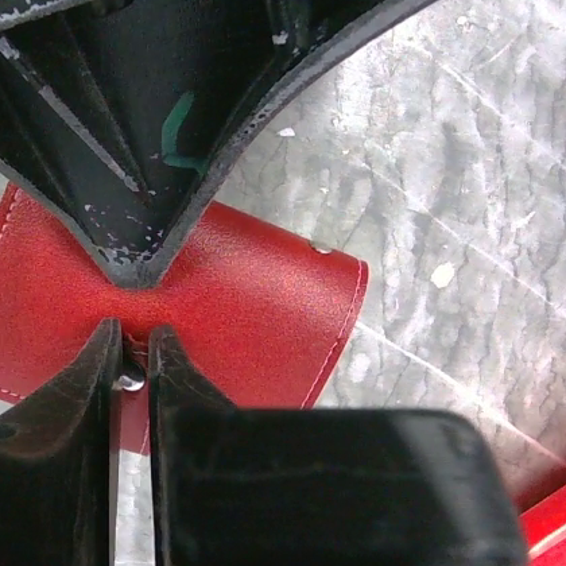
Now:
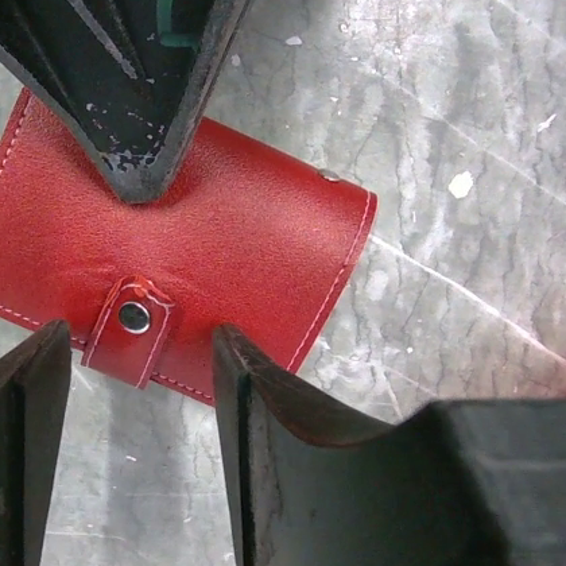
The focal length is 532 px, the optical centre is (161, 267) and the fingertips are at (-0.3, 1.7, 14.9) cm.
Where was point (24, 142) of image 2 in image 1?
[16, 227]
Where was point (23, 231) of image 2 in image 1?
[17, 314]
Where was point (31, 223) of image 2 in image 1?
[25, 306]
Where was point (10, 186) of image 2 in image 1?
[2, 271]
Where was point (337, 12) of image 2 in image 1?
[330, 107]
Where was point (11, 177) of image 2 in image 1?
[3, 261]
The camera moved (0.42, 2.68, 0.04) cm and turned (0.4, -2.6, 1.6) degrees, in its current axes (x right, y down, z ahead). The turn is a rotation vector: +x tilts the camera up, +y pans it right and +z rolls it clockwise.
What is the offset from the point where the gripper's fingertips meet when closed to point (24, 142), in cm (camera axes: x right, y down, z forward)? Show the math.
Same point in image 1: (16, 227)
Lens distortion: small
With the camera's turn undone = (16, 227) rotated by (-0.4, 2.6, -1.6) degrees = (41, 235)
Disparity in y = 235 − 142 = 93 px
Pixels from centre = 235 − 267 = -32 px
Depth = (focal length × move down − pixels from centre × move ahead) ÷ disparity = (532 × 2.68 − (-32) × 0.04) ÷ 93 = (1425.76 − (-1.28)) ÷ 93 = 1427.04 ÷ 93 = 15.3 cm
Right of the camera = (x − centre x) × depth ÷ focal length = (24 − 161) × 15.3 ÷ 532 = -3.9 cm
Down from the camera = (y − centre y) × depth ÷ focal length = (142 − 267) × 15.3 ÷ 532 = -3.6 cm
Offset = (right, down, depth) − fingertips = (-3.9, -3.6, 15.3) − (-0.3, 1.7, 14.9) = (-3.6, -5.3, 0.4) cm
Between the fingers? no
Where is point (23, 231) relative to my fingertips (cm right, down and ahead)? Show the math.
Same point in image 1: (17, 314)
Lens distortion: small
With the camera's turn undone = (17, 314) rotated by (-0.4, 2.6, -1.6) degrees = (44, 321)
Disparity in y = 321 − 231 = 90 px
Pixels from centre = 321 − 267 = 54 px
Depth = (focal length × move down − pixels from centre × move ahead) ÷ disparity = (532 × 2.68 − 54 × 0.04) ÷ 90 = (1425.76 − 2.16) ÷ 90 = 1423.6 ÷ 90 = 15.8 cm
Right of the camera = (x − centre x) × depth ÷ focal length = (23 − 161) × 15.8 ÷ 532 = -4.1 cm
Down from the camera = (y − centre y) × depth ÷ focal length = (231 − 267) × 15.8 ÷ 532 = -1.1 cm
Offset = (right, down, depth) − fingertips = (-4.1, -1.1, 15.8) − (-0.3, 1.7, 14.9) = (-3.8, -2.8, 0.9) cm
Between the fingers? no
